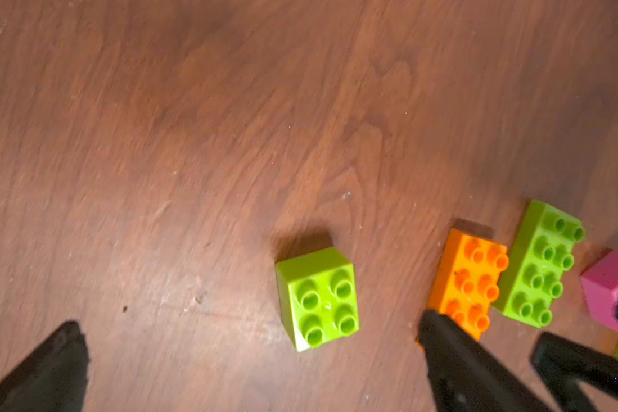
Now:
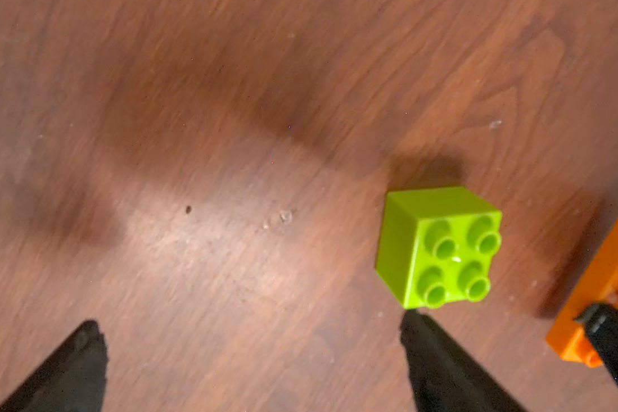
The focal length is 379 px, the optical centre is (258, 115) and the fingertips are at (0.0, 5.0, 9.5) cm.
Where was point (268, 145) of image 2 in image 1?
[175, 249]
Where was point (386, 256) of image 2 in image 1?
[284, 313]
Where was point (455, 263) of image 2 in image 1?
[327, 309]
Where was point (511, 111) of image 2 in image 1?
[355, 183]
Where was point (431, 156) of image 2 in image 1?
[302, 229]
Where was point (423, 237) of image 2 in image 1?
[296, 295]
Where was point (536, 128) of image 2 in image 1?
[381, 191]
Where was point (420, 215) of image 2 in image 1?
[290, 279]
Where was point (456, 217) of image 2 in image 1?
[317, 275]
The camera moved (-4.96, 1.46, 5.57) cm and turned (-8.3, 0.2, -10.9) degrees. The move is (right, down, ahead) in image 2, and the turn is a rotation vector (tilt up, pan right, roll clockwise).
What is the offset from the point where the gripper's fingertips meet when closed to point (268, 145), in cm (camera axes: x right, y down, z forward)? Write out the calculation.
Same point in image 1: (175, 249)
Lens distortion: small
Without the rotation = (175, 249) rotated by (8.3, -0.2, 10.9) degrees = (159, 173)
Disparity in x = 159 - 268 = -109 px
Pixels from centre = 159 - 258 = -99 px
Depth = (focal length * move right - pixels from centre * move ahead) / disparity = (379 * (-4.96) - (-99) * 5.57) / (-109) = (-1879.84 - (-551.43)) / (-109) = -1328.41 / (-109) = 12.2 cm
Right of the camera = (x - centre x) * depth / focal length = (268 - 258) * 12.2 / 379 = 0.3 cm
Down from the camera = (y - centre y) * depth / focal length = (145 - 115) * 12.2 / 379 = 1.0 cm
From the fingertips = (right, down, depth) - fingertips = (0.3, 1.0, 12.2) - (0.0, 5.0, 9.5) = (0.3, -4.0, 2.7) cm
Is that point where the fingertips would close? no
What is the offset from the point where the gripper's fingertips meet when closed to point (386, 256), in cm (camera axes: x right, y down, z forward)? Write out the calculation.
Same point in image 1: (284, 313)
Lens distortion: small
Without the rotation = (284, 313) rotated by (8.3, -0.2, 10.9) degrees = (251, 249)
Disparity in x = 251 - 386 = -135 px
Pixels from centre = 251 - 258 = -7 px
Depth = (focal length * move right - pixels from centre * move ahead) / disparity = (379 * (-4.96) - (-7) * 5.57) / (-135) = (-1879.84 - (-38.99)) / (-135) = -1840.85 / (-135) = 13.6 cm
Right of the camera ≈ 4.6 cm
Down from the camera ≈ 4.7 cm
From the fingertips = (right, down, depth) - fingertips = (4.6, 4.7, 13.6) - (0.0, 5.0, 9.5) = (4.6, -0.3, 4.1) cm
Is that point where the fingertips would close? no
